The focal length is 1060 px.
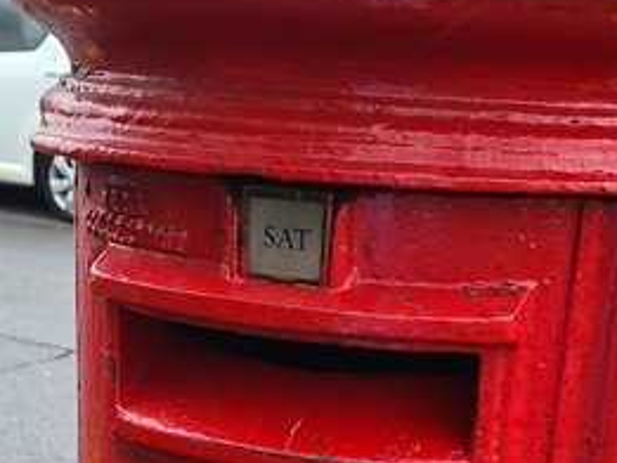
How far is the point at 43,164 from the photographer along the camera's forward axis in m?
6.71

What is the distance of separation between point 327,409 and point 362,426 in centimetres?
4

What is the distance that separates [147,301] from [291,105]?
23 centimetres

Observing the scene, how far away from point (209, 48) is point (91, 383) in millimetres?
426

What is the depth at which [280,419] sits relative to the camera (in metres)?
1.02

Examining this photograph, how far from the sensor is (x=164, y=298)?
96cm

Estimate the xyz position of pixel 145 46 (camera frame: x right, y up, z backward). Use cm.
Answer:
(-15, 17, -95)

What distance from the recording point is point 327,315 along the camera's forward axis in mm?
911

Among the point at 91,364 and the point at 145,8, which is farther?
the point at 91,364

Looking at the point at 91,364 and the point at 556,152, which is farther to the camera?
the point at 91,364

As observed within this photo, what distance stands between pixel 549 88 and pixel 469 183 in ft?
0.36

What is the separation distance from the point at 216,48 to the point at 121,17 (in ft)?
0.31

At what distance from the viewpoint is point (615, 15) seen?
85cm

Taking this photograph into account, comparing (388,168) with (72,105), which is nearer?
(388,168)

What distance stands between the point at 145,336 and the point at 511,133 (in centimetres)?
43

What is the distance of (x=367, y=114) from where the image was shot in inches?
34.5

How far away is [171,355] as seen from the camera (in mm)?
1117

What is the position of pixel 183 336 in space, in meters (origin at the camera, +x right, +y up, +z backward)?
(-0.13, -0.11, -1.14)

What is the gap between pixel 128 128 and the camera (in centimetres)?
96

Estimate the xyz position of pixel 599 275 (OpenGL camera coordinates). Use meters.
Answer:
(0.26, -0.04, -0.94)

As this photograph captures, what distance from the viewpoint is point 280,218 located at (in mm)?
916
